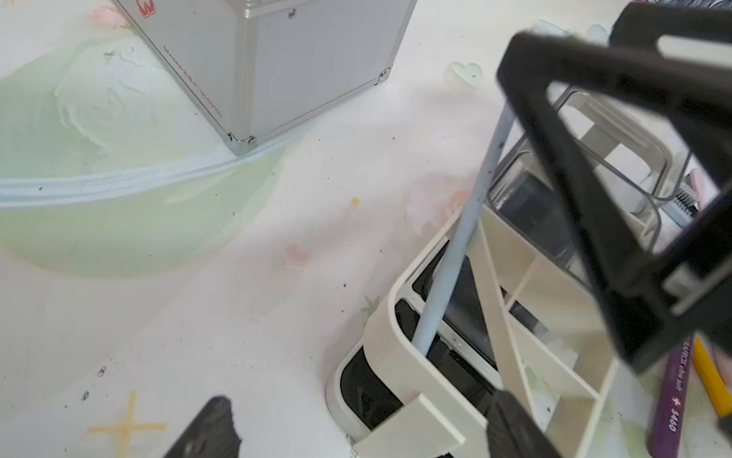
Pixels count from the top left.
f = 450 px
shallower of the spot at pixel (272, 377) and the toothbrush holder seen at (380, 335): The toothbrush holder seen at (380, 335).
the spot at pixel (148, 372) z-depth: 24.0 cm.
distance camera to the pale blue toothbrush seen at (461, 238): 18.6 cm.
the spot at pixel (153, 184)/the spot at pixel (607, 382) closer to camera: The spot at pixel (607, 382).
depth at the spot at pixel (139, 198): 28.2 cm.
